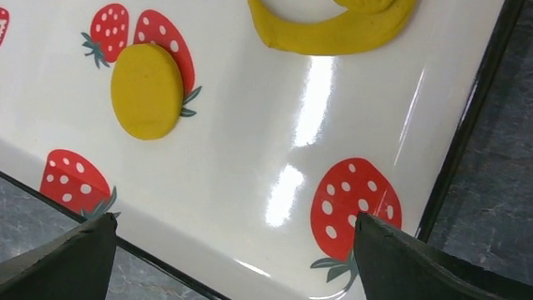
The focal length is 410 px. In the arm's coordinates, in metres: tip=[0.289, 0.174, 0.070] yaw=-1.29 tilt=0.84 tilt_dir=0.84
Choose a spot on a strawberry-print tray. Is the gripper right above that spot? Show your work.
Strawberry-print tray: at (245, 184)
Where the gripper would land: (298, 188)
Offset right in the picture ≈ -0.029 m
Offset up in the picture ≈ -0.001 m
Picture right, in the arm's axes = (cos(yaw), sin(yaw)) = (cos(-1.29), sin(-1.29)) = (0.277, -0.961)
Picture up, in the arm's axes = (-sin(yaw), cos(yaw)) = (0.961, 0.277)
Move = offset right × picture right + offset up × picture up = -0.029 × (0.277, -0.961) + (-0.001) × (0.961, 0.277) = (-0.009, 0.028) m
New position = tip + move = (0.289, 0.174) + (-0.009, 0.028) = (0.280, 0.202) m
Length of the move = √((-0.009)² + 0.028²) = 0.029 m
Lined up (within 0.02 m)? 0.029 ≥ 0.02, so no
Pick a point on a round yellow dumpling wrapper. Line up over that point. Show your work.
Round yellow dumpling wrapper: at (146, 91)
Where the gripper would land: (298, 188)
Offset right in the picture ≈ -0.089 m
Offset up in the picture ≈ 0.048 m
Picture right, in the arm's axes = (cos(yaw), sin(yaw)) = (cos(-1.29), sin(-1.29)) = (0.277, -0.961)
Picture up, in the arm's axes = (-sin(yaw), cos(yaw)) = (0.961, 0.277)
Move = offset right × picture right + offset up × picture up = -0.089 × (0.277, -0.961) + 0.048 × (0.961, 0.277) = (0.021, 0.099) m
New position = tip + move = (0.289, 0.174) + (0.021, 0.099) = (0.310, 0.273) m
Length of the move = √(0.021² + 0.099²) = 0.101 m
Lined up before moving (within 0.02 m)? 0.101 ≥ 0.02, so no
